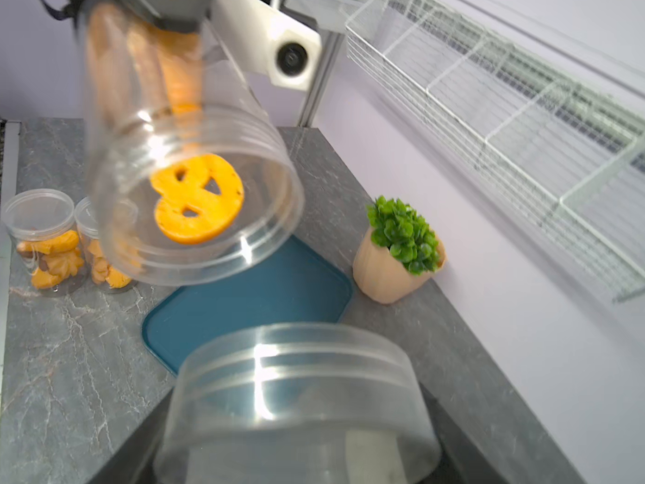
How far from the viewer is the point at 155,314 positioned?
1.358ft

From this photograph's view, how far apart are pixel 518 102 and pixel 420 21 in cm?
23.7

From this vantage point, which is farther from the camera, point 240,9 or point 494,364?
point 494,364

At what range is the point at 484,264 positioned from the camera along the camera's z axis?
1.978 feet

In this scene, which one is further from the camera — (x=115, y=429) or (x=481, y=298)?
(x=481, y=298)

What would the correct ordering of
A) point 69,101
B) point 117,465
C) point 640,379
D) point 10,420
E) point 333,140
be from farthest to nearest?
1. point 333,140
2. point 69,101
3. point 640,379
4. point 10,420
5. point 117,465

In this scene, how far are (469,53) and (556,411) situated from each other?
1.883ft

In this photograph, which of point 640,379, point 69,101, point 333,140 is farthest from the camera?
point 333,140

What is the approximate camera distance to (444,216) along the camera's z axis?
65.2 cm

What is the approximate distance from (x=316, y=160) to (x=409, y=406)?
785 millimetres

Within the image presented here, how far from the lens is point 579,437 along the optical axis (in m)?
0.52

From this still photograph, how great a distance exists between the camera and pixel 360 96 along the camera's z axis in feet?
2.57

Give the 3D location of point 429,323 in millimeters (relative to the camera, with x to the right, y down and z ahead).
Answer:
(196, 140, 614)

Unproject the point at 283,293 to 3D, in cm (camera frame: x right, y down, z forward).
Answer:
(-6.7, 7.9, 51.7)

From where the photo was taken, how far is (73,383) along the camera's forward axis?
0.34 meters

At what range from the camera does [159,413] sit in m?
0.08

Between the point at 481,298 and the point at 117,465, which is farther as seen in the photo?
the point at 481,298

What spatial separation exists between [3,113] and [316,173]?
657 millimetres

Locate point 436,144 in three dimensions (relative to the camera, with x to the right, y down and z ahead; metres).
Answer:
(0.226, -0.184, 0.644)

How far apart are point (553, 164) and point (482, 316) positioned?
268 millimetres

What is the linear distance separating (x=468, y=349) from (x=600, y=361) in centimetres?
17.6

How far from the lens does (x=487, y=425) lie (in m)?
0.53

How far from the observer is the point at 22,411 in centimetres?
30.5
